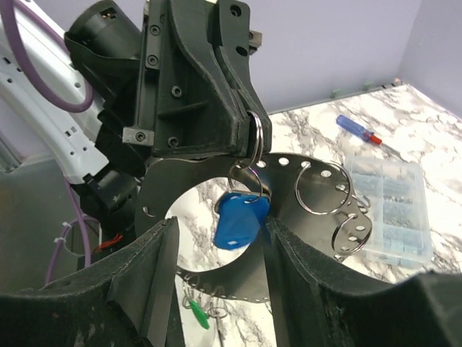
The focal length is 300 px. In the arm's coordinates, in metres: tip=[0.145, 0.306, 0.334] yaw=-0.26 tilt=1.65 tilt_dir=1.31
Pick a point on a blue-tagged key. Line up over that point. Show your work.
Blue-tagged key: pixel (243, 211)
Where the gripper would land: (219, 225)
Gap right in the picture ~ 0.012 m
Gap up in the picture ~ 0.000 m
Picture right, in the arm's axes = (cos(yaw), sin(yaw)) = (cos(-0.26), sin(-0.26)) = (0.966, -0.257)
Picture up, in the arm's axes = (-sin(yaw), cos(yaw)) = (0.257, 0.966)
Move = gap right * picture right + gap up * picture up = 0.012 * (0.966, -0.257) + 0.000 * (0.257, 0.966) = (0.012, -0.003) m
New position = tip + move = (0.145, 0.306) + (0.012, -0.003) = (0.157, 0.303) m
Distance to move = sqrt(0.012**2 + (-0.003)**2) = 0.012 m
Lined up before the move (within 0.02 m)? 0.012 < 0.02, so yes
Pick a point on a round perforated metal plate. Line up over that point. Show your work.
Round perforated metal plate: pixel (158, 183)
Where the gripper would land: (219, 225)
Gap right in the picture ~ -0.035 m
Gap up in the picture ~ 0.029 m
Picture right, in the arm's axes = (cos(yaw), sin(yaw)) = (cos(-0.26), sin(-0.26)) = (0.966, -0.257)
Picture up, in the arm's axes = (-sin(yaw), cos(yaw)) = (0.257, 0.966)
Move = gap right * picture right + gap up * picture up = -0.035 * (0.966, -0.257) + 0.029 * (0.257, 0.966) = (-0.026, 0.037) m
New position = tip + move = (0.145, 0.306) + (-0.026, 0.037) = (0.119, 0.343) m
Distance to move = sqrt((-0.026)**2 + 0.037**2) = 0.045 m
Lined up before the move (within 0.02 m)? 0.045 >= 0.02, so no
